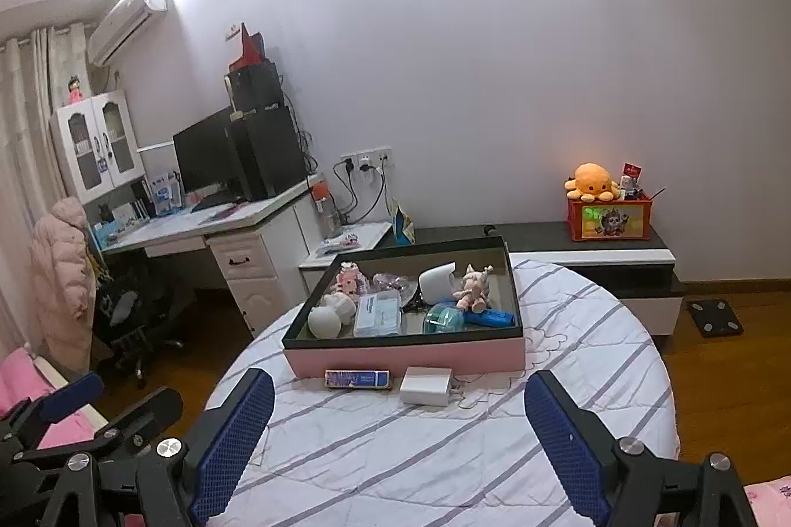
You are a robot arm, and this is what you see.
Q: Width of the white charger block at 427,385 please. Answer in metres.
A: 0.052 m.
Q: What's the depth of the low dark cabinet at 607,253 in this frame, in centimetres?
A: 109.8 cm.
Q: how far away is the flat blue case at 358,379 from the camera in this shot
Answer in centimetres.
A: 39.2 cm.
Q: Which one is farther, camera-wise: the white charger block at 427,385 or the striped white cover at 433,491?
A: The white charger block.
